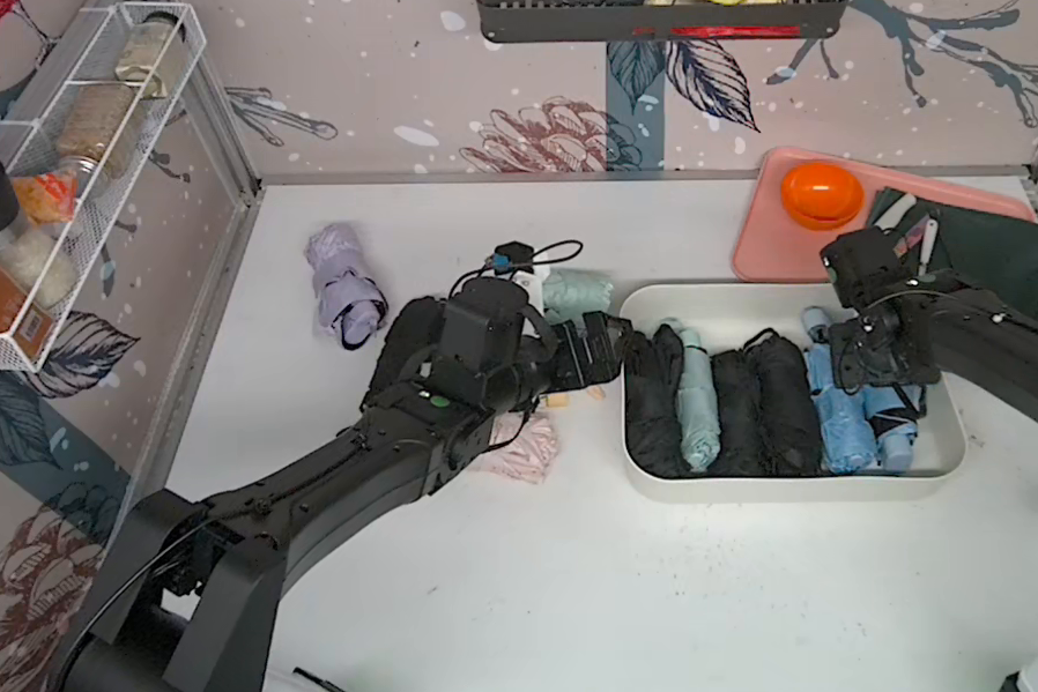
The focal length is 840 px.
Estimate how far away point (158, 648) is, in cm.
44.8
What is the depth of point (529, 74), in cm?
115.8
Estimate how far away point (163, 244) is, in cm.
117.6
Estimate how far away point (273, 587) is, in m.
0.442
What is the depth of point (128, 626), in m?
0.442
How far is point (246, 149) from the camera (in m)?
1.237
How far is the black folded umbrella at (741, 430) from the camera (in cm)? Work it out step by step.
Actual span ~ 9.6 cm
Endpoints: (741, 387), (741, 474)
Span in the image = 474 - 387 = 87 px
Distance = focal length * actual span / span in the image = 840 * 9.6 / 87 = 92.7 cm
